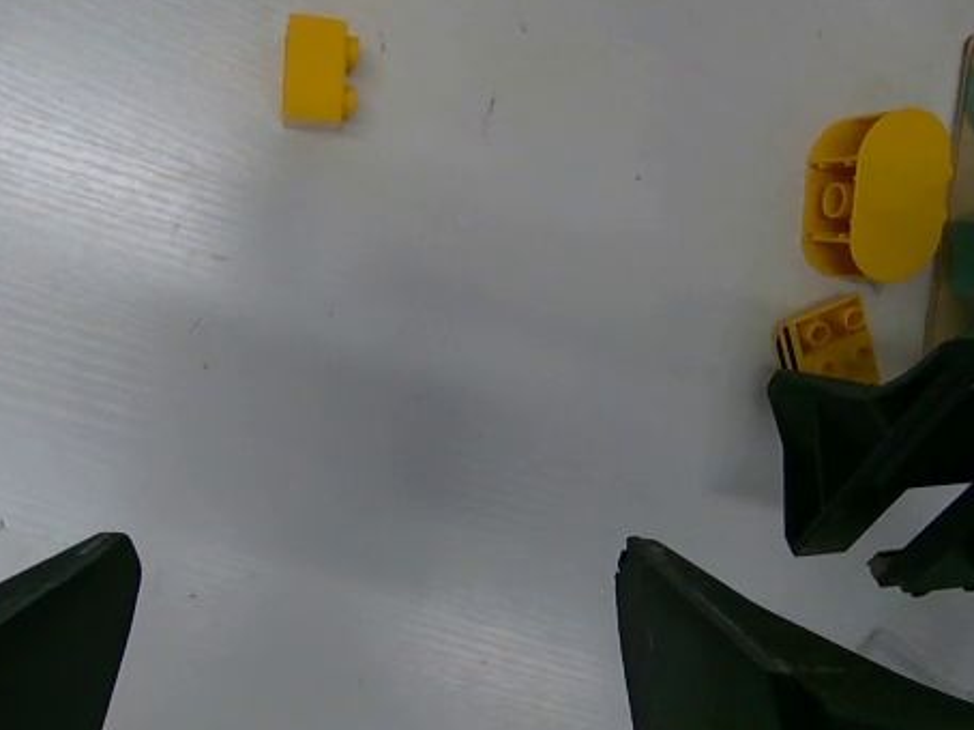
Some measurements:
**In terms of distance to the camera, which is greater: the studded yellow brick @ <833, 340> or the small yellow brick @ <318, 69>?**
studded yellow brick

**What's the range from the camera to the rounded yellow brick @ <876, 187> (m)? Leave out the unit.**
0.312

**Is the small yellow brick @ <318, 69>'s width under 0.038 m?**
Yes

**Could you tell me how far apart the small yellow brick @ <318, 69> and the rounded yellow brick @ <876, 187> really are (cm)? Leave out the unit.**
21.0

